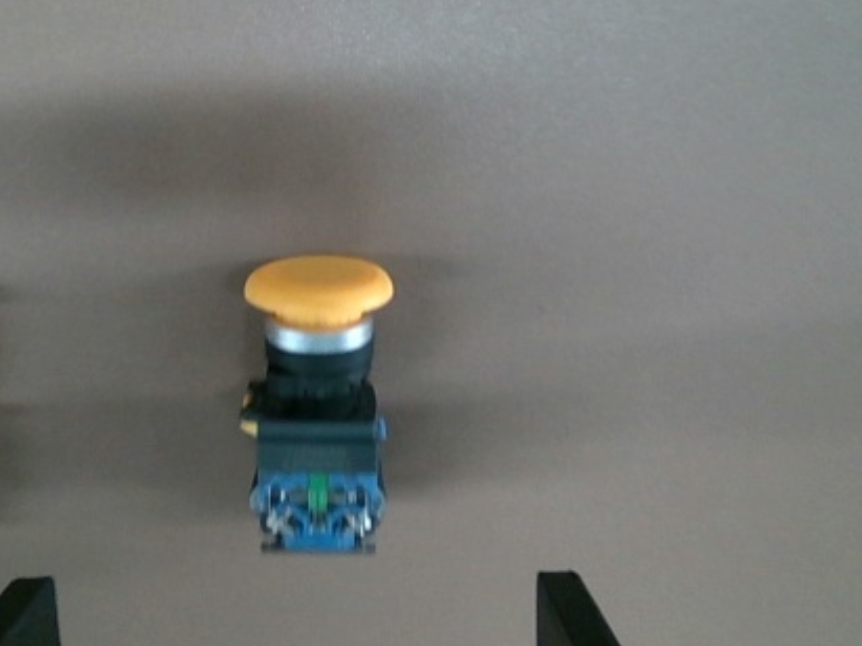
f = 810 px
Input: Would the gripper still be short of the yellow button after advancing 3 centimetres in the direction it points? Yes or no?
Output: Yes.
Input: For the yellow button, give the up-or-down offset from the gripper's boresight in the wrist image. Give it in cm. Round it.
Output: 5 centimetres up in the wrist view.
